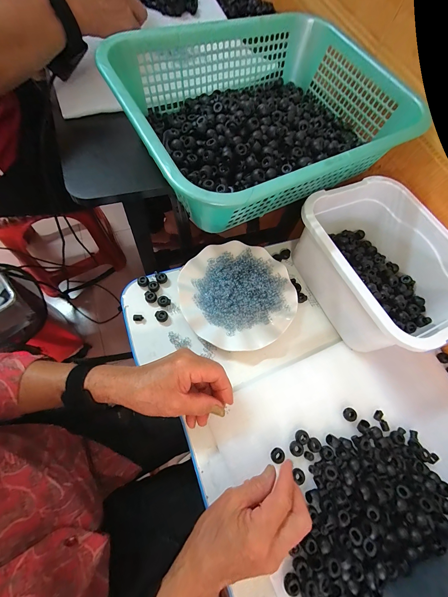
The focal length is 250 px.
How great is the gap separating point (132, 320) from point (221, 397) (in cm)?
18.0

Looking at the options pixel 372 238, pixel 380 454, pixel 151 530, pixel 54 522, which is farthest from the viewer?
pixel 372 238

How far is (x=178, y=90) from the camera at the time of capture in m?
0.40

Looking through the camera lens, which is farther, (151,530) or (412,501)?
(151,530)

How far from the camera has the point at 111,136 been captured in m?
0.40

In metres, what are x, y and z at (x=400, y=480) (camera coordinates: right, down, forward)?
(0.230, 0.236, 0.329)

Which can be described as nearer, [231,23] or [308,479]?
[308,479]

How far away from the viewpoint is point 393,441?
1.157 feet

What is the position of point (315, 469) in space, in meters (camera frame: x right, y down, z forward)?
(0.118, 0.222, 0.329)

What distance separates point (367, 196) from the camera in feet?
1.36

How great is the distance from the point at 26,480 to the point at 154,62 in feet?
1.82

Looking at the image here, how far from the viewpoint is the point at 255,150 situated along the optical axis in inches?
13.21

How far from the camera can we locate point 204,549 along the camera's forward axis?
241mm

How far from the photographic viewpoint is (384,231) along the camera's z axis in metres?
0.44

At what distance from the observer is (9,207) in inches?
24.80

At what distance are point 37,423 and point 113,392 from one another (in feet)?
0.69

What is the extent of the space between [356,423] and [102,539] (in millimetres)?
357

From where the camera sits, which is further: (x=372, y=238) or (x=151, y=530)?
(x=372, y=238)

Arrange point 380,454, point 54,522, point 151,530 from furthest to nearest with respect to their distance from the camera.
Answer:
point 151,530
point 380,454
point 54,522

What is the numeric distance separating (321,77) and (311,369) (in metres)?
0.51

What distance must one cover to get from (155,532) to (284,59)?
811 millimetres

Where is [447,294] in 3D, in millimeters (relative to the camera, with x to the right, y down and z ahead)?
(336, -6, 380)

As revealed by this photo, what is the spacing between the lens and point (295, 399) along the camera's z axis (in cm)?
36.6
